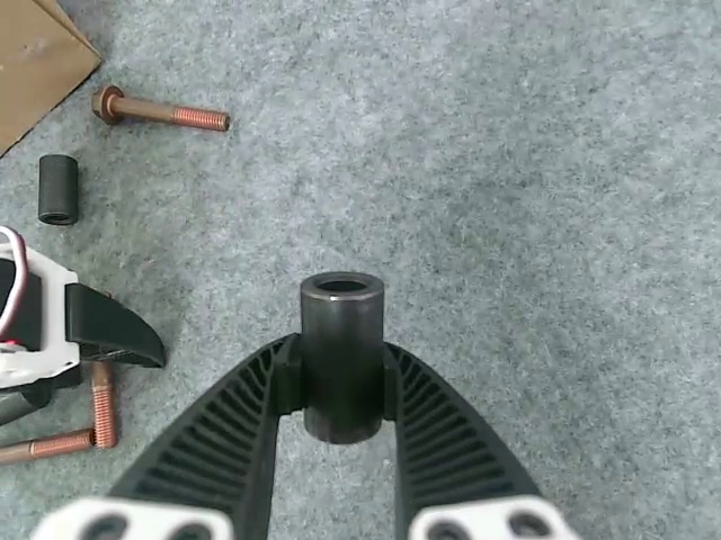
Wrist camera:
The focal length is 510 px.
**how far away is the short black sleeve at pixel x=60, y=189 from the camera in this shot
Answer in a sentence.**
The short black sleeve at pixel x=60, y=189 is at a depth of 265 millimetres.

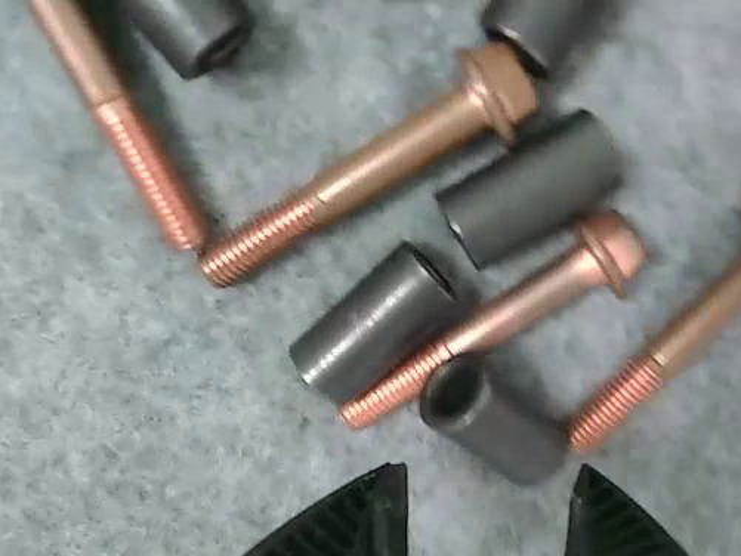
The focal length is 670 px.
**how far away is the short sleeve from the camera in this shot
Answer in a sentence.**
The short sleeve is at a depth of 140 millimetres.

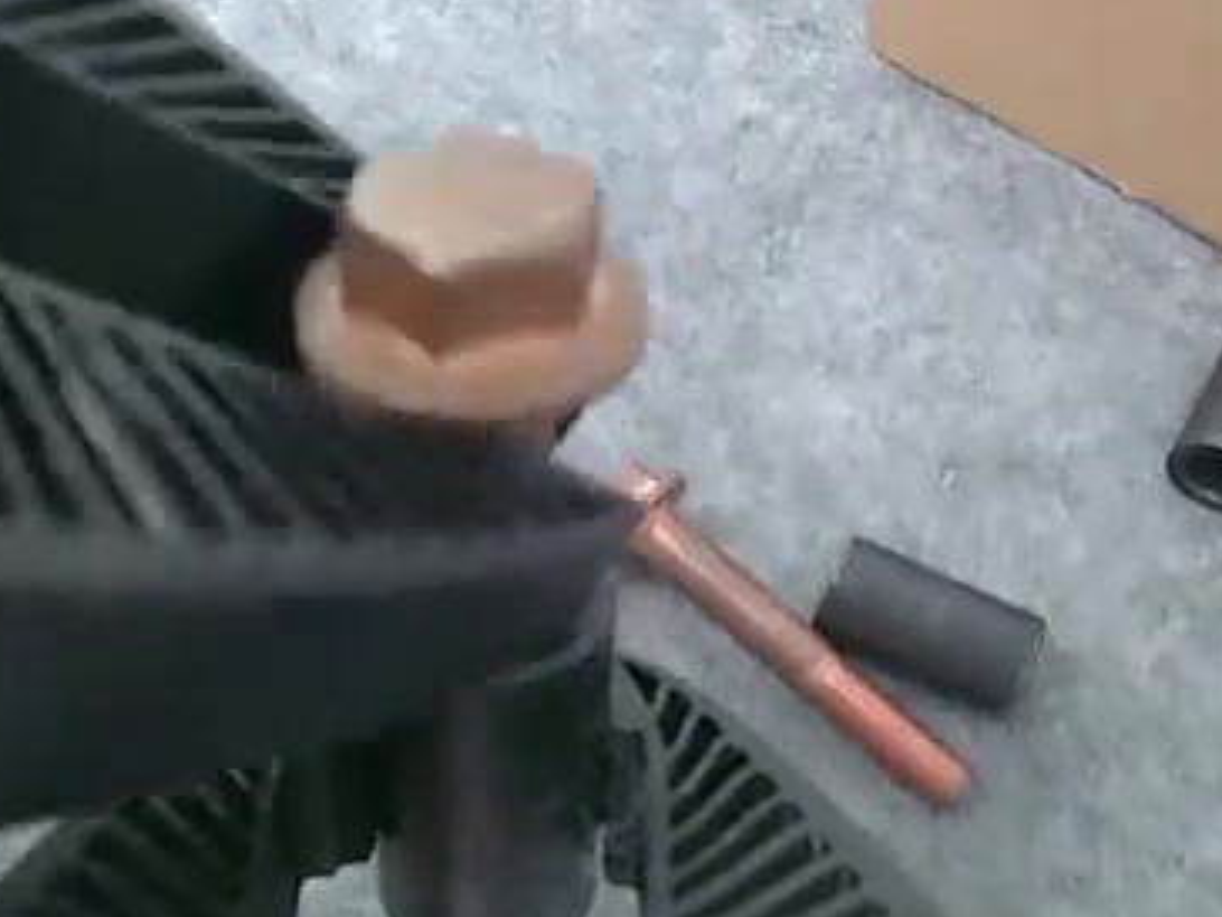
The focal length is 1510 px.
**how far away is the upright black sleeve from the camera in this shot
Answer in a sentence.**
The upright black sleeve is at a depth of 115 millimetres.

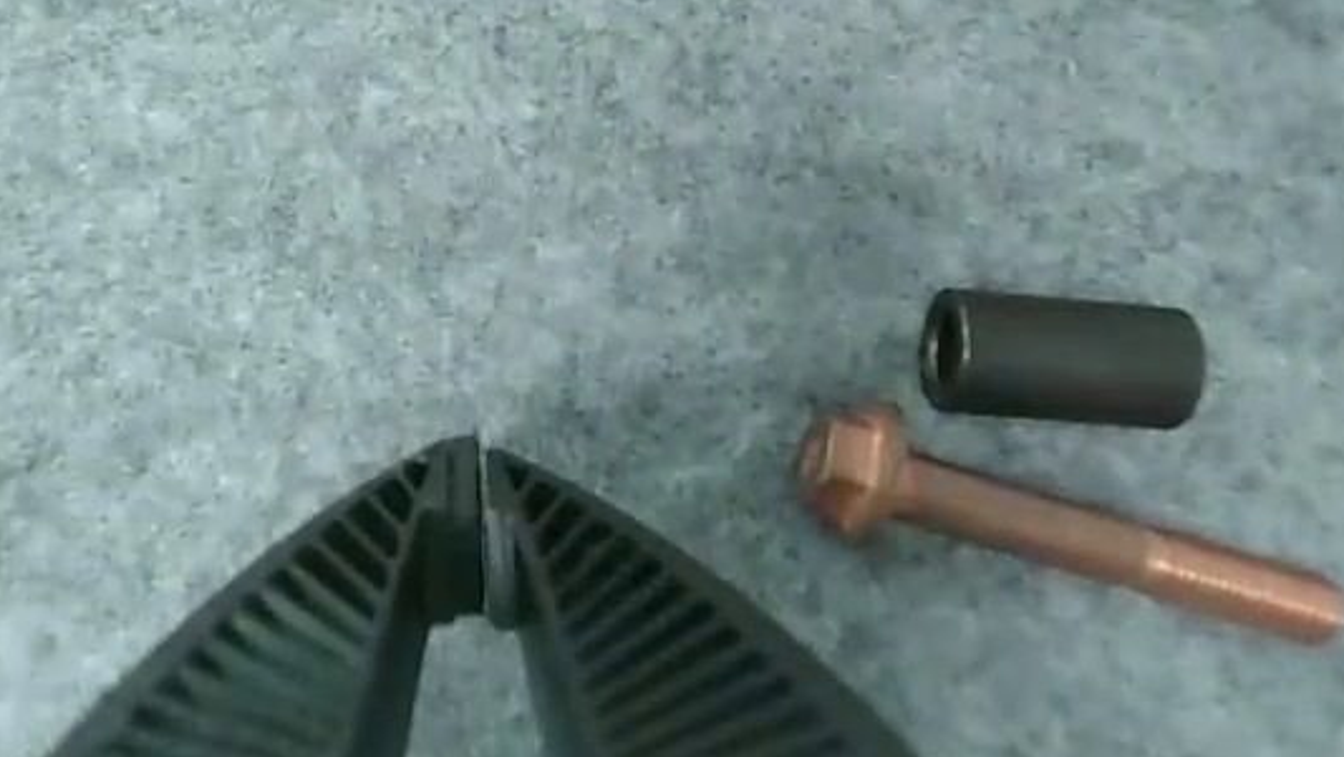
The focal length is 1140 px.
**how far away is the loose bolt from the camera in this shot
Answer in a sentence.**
The loose bolt is at a depth of 155 millimetres.

